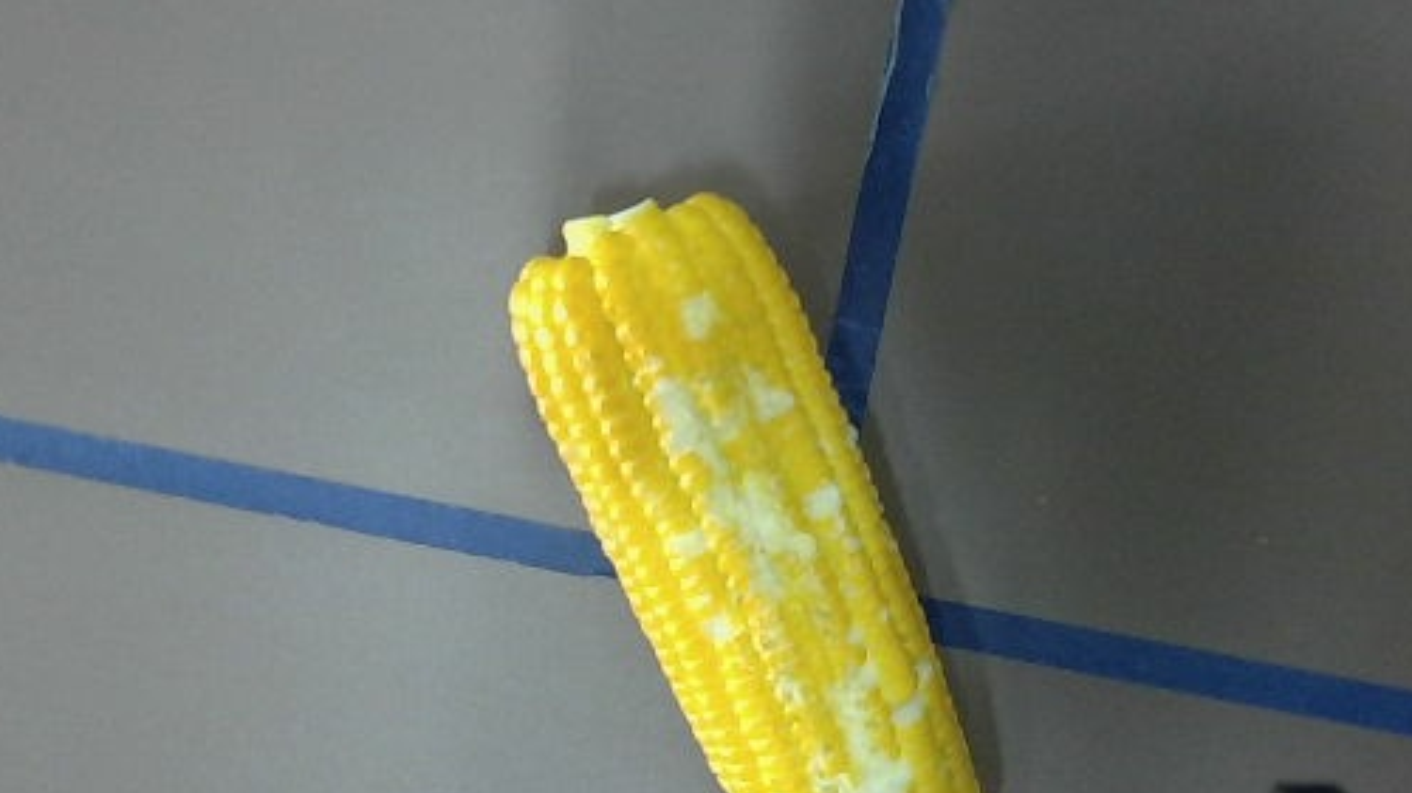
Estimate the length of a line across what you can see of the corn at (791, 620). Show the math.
Physical size ~ 4.8 cm
Edge pixels: (666, 671), (907, 575)
Apparent size = sqrt((907 - 666)**2 + (671 - 575)**2) = 259 px
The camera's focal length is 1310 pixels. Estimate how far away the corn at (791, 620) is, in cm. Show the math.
Distance from the camera = focal length * physical size / apparent size = 1310 * 4.8 / 259 = 24.3 cm
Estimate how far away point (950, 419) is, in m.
0.268
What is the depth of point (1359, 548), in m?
0.268
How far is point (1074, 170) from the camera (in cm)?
25.9
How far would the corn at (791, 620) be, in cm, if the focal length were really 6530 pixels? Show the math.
Distance from the camera = focal length * physical size / apparent size = 6530 * 4.8 / 259 = 121.0 cm
